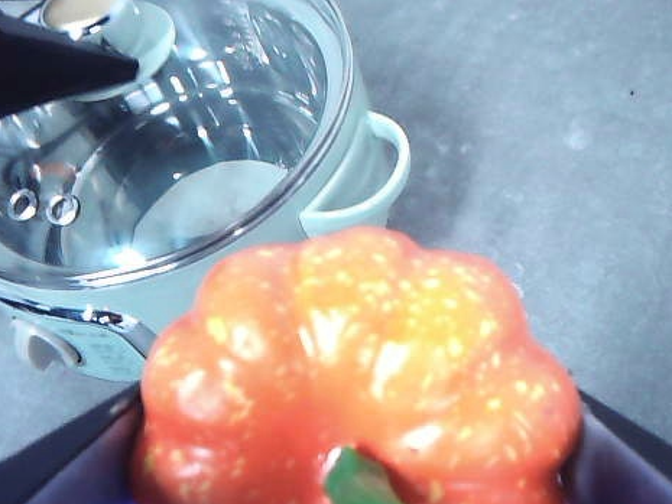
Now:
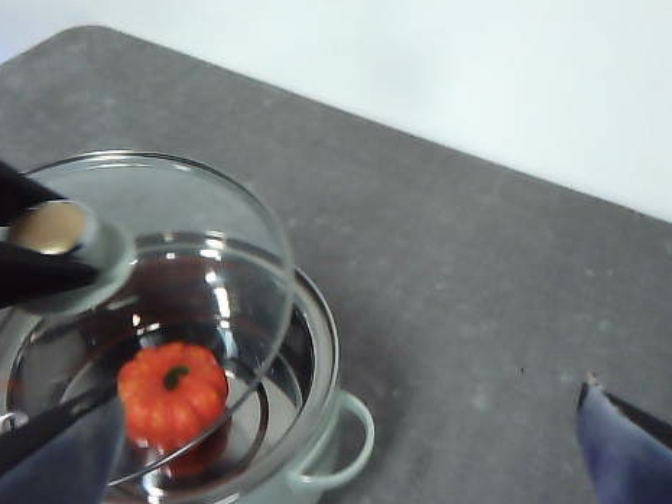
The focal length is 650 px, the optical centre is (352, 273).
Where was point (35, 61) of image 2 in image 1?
out of view
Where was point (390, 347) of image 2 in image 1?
[454, 97]
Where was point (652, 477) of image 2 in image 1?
on the gripper
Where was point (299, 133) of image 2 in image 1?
out of view
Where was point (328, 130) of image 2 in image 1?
out of view
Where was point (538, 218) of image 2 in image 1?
out of view
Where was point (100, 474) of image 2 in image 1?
on the gripper
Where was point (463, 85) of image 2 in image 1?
out of view
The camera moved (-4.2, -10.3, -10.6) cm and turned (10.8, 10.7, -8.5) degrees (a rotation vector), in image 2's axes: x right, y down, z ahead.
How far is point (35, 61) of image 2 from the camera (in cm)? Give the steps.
Same point in image 1: out of view, so can't triangulate
Estimated depth: about 91.5 cm
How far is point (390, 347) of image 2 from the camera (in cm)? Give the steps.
Same point in image 1: (454, 97)
Lens distortion: small
With the camera's turn undone = (454, 97) rotated by (-10.8, -10.7, 8.5) degrees = (346, 232)
Disparity in y = 232 - 347 = -115 px
Pixels from centre = 232 - 273 = -41 px
Depth = (focal length * move down - pixels from centre * move ahead) / disparity = (650 * (-10.3) - (-41) * (-10.6)) / (-115) = (-6695 - 434.6) / (-115) = -7129.6 / (-115) = 62.0 cm
